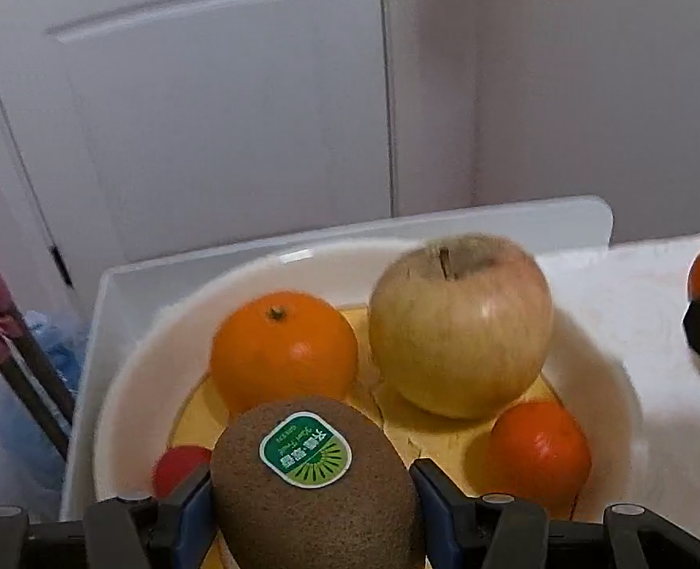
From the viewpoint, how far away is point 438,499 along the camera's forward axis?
11.7 cm

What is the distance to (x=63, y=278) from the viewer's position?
1254 millimetres

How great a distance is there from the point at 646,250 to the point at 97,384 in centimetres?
30.5

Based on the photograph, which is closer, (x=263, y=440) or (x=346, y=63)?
(x=263, y=440)

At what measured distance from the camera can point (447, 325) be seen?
197 mm

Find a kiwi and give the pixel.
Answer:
(317,508)

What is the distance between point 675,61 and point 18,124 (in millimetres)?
1125

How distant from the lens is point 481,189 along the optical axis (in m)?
1.30

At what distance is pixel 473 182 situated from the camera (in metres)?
1.34

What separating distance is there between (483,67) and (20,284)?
1.07m

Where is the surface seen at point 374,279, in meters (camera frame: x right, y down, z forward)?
(0.012, -0.002, 0.284)

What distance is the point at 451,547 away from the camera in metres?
0.10

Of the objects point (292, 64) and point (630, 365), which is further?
point (292, 64)

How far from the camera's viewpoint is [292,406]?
0.453 ft

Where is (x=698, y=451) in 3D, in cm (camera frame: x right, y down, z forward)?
(15.3, 6.8, 21.7)

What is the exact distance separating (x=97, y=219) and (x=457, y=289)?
116.1 centimetres

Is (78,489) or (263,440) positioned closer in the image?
(263,440)

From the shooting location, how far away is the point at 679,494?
0.20 m
